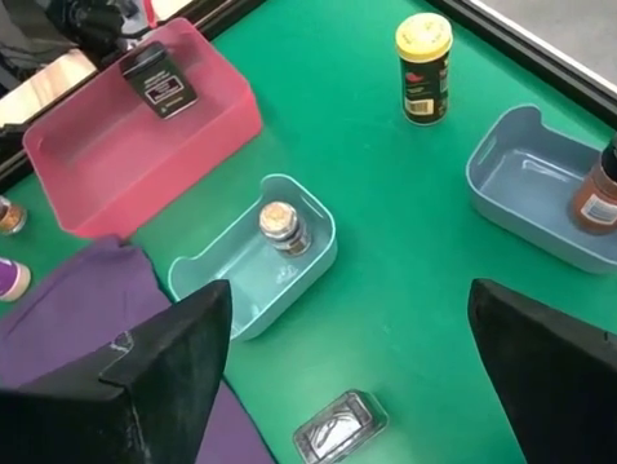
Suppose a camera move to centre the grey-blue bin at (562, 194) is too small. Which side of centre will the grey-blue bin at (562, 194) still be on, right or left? Right
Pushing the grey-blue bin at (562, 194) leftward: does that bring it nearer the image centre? Yes
